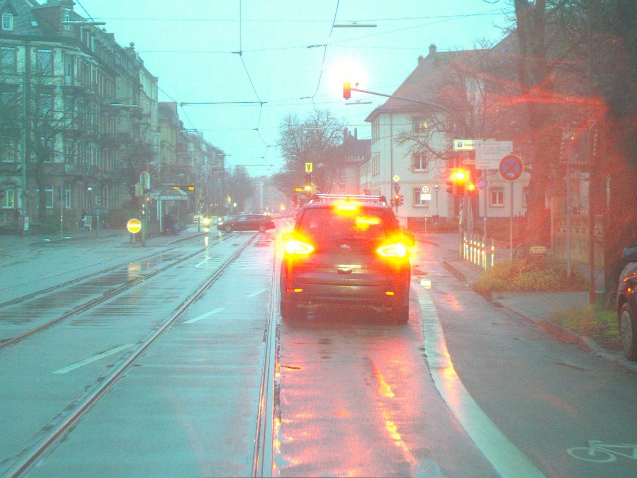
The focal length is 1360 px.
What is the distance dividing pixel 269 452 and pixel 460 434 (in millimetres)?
1514

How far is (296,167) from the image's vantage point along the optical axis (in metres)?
62.0

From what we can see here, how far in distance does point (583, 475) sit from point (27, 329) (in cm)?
1088

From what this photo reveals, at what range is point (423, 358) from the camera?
14.7 meters

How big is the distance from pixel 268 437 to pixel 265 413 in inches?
53.7

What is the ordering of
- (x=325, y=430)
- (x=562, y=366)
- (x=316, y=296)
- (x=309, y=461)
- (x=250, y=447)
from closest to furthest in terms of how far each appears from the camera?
(x=309, y=461) < (x=250, y=447) < (x=325, y=430) < (x=562, y=366) < (x=316, y=296)

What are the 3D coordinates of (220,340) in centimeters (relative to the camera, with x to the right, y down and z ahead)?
(-118, 122, 1650)

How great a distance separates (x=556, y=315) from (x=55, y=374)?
35.9 ft

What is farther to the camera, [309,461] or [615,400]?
[615,400]

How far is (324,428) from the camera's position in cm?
988

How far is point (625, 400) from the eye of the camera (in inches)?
485

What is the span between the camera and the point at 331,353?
15.3 metres

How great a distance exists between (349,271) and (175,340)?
3.29 metres

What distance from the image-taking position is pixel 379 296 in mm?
18754

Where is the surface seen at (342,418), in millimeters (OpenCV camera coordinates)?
(177, 1339, 10285)

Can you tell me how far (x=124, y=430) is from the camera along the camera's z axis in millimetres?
9722

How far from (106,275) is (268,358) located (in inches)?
1849

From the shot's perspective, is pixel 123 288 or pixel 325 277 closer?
pixel 325 277

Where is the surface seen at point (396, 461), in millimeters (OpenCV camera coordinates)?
(487, 1385, 8550)

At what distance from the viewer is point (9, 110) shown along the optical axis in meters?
76.4

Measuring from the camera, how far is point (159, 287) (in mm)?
61124

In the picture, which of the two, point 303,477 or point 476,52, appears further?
point 476,52

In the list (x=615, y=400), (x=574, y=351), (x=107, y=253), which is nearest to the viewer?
(x=615, y=400)
